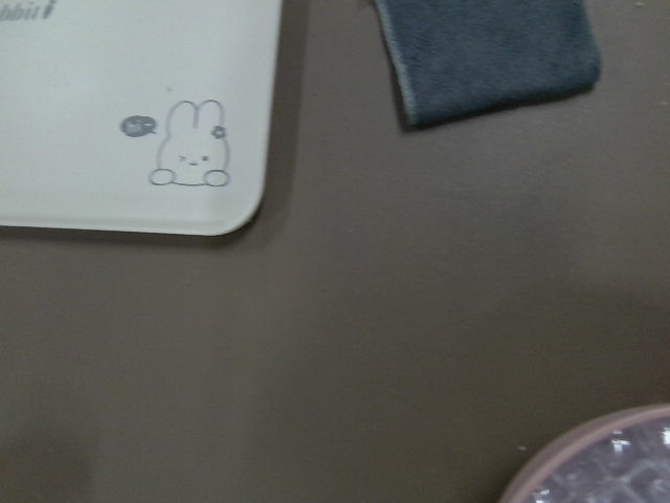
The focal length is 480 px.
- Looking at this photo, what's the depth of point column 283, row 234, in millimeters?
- 329 millimeters
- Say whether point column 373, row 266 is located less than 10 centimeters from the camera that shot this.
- No
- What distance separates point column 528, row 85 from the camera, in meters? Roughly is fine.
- 0.30 meters
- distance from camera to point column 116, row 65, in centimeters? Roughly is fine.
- 36 centimeters
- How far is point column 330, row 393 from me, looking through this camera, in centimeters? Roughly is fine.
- 31 centimeters
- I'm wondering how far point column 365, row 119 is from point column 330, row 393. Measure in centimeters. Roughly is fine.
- 18 centimeters
